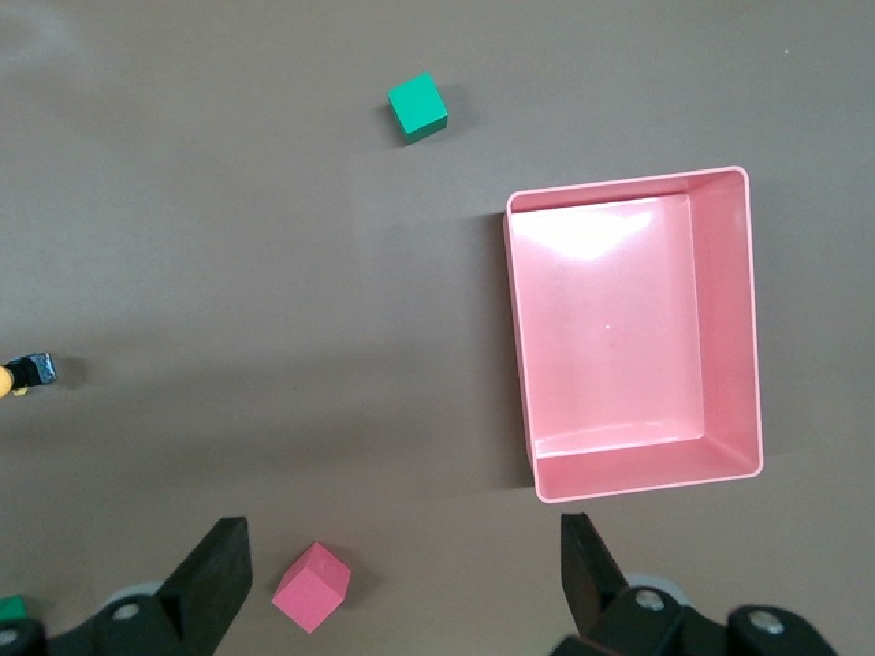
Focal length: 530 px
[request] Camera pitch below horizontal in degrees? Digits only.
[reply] 83
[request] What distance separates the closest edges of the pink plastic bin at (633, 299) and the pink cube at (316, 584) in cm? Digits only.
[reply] 25
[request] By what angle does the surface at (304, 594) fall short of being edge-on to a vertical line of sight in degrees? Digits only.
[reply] 89
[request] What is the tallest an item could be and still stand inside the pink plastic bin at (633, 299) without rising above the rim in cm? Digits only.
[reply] 9
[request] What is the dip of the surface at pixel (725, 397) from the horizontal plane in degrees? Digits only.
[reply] 81
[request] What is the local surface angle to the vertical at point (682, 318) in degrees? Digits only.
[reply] 90
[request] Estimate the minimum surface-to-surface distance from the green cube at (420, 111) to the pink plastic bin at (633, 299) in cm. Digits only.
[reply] 11
